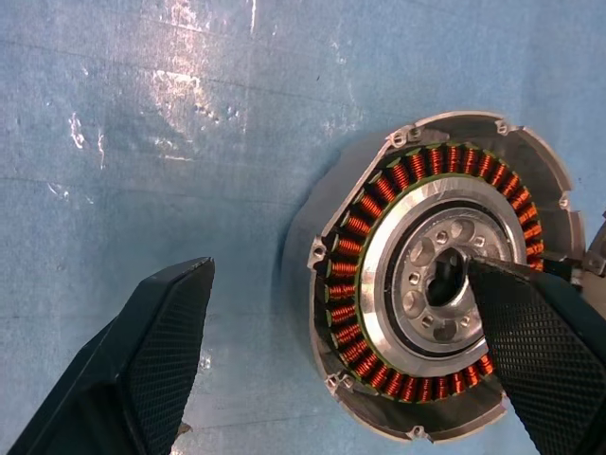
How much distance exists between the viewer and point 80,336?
122mm

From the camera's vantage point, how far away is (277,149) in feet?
0.448

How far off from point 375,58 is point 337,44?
0.017 metres

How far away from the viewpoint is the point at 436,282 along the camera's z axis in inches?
4.90

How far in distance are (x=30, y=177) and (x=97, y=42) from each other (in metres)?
0.046

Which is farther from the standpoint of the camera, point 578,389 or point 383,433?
point 383,433

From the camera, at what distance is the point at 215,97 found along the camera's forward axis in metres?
0.127

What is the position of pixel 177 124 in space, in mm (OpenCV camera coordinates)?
(-40, -34, 124)

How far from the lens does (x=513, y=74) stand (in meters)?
0.174

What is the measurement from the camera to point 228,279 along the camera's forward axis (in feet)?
0.449

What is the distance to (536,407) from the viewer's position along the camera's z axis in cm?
7.4

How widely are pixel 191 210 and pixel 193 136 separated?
0.025 m

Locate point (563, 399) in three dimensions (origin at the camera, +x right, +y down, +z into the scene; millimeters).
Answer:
(48, 31, 67)

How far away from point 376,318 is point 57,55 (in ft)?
0.411

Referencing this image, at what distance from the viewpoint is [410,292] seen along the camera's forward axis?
12.0 centimetres

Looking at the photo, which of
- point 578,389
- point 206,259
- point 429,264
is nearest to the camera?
point 578,389

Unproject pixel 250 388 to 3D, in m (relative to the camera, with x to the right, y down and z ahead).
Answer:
(-0.019, 0.063, 0.145)

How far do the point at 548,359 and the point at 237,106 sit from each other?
0.113 meters

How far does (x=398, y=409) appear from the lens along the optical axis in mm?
132

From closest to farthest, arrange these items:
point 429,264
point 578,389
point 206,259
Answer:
1. point 578,389
2. point 206,259
3. point 429,264

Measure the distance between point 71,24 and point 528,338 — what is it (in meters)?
0.147

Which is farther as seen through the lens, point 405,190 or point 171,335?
point 405,190

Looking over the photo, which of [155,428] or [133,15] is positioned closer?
[155,428]
